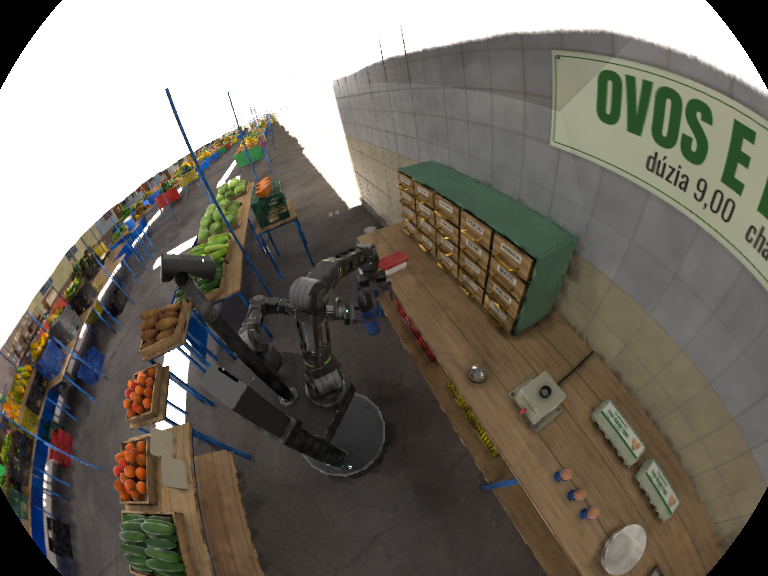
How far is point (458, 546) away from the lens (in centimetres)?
96.8

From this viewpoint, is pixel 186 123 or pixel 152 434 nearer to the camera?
pixel 152 434

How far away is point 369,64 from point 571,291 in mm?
2410

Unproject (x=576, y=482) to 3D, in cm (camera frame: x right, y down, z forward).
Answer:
(68.4, 69.1, 55.7)

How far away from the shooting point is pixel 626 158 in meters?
0.50

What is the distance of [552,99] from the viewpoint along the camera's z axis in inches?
25.65

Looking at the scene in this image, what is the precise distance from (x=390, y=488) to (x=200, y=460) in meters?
1.40

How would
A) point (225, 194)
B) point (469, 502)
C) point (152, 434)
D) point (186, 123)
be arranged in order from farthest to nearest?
1. point (225, 194)
2. point (186, 123)
3. point (469, 502)
4. point (152, 434)

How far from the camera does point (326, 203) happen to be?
4479 millimetres

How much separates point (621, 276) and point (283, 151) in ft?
40.34

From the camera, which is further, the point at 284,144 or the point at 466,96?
the point at 284,144

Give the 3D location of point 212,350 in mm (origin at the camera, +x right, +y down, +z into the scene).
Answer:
(-1893, 690, 2390)

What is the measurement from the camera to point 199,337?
2.21 metres

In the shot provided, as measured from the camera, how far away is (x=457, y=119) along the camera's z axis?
123.3cm

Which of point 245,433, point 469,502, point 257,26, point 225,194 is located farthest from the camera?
point 225,194

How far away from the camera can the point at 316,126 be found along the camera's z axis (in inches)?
211.43

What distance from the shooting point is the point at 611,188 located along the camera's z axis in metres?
0.62

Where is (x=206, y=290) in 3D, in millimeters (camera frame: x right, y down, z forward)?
(-1515, 21, 1869)

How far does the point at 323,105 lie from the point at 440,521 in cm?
574.8

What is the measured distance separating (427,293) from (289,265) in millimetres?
2429

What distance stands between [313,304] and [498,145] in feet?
3.70

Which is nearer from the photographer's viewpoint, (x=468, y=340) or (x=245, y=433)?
(x=468, y=340)

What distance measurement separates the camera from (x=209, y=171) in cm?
1267.0
